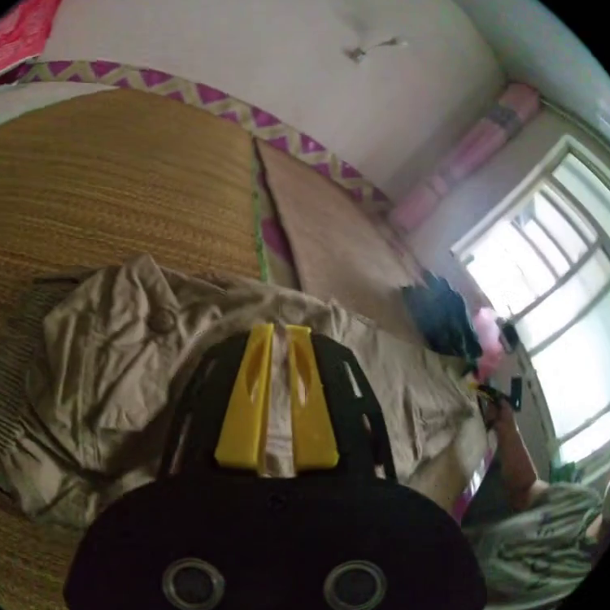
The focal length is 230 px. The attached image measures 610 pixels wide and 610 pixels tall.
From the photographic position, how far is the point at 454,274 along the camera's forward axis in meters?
1.64

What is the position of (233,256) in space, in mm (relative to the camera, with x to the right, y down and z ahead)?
(-129, -89, 396)

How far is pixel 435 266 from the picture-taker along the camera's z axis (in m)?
1.76

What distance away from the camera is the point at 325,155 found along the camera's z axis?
5.446 ft

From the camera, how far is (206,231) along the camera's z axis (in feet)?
1.28

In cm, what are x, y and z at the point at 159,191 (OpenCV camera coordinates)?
(-28.5, -23.5, 37.1)

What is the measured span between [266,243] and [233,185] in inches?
9.13

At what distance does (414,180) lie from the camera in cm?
193.3

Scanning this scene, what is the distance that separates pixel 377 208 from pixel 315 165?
78.1cm

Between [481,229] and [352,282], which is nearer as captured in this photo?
[352,282]

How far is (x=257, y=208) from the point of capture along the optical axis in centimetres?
57.6

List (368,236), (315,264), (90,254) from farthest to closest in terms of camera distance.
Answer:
(368,236)
(315,264)
(90,254)

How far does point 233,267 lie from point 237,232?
0.380ft

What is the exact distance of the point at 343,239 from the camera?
880mm

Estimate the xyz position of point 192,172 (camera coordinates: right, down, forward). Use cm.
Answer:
(-28.1, -35.1, 49.3)

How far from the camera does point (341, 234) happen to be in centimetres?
90.6

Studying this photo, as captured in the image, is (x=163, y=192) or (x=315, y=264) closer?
(x=163, y=192)

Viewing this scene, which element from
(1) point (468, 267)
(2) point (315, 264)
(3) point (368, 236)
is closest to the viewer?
(2) point (315, 264)

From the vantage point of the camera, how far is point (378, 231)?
1501 mm

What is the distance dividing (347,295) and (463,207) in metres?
1.75

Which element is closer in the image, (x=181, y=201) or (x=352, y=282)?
(x=181, y=201)

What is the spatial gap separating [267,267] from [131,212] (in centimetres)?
27.4

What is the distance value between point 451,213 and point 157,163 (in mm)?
2063
